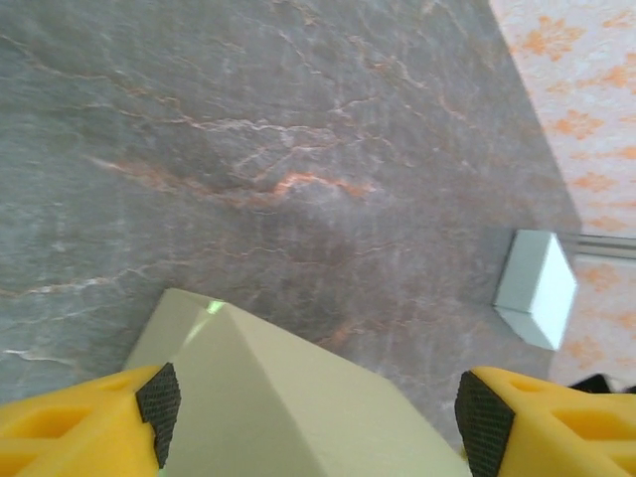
Query: hey which is further back, the spot at column 90, row 112 or the pale block near column 537, row 288
Result: pale block near column 537, row 288
Query: How far would I have to move to get from the pale block near column 537, row 288 to the spot at column 378, row 58 in a straight line, in centimeters?
Result: 31.7
Query: does the spot at column 573, row 139 sit further than 20 centimeters away from the lens
Result: Yes
Query: What is the depth value of the spot at column 378, row 58, in centimeters?
Result: 27.0
Query: The spot at column 381, row 137 is how far from the camera, in centimeters?
Result: 28.1
Query: What's nearer the camera in this picture, the spot at column 573, row 32 or the spot at column 85, row 99?
Result: spot at column 85, row 99
Query: Measure the spot at column 85, row 99 to the spot at column 573, row 32, straight line. Measure in centimeters.
Result: 43.9
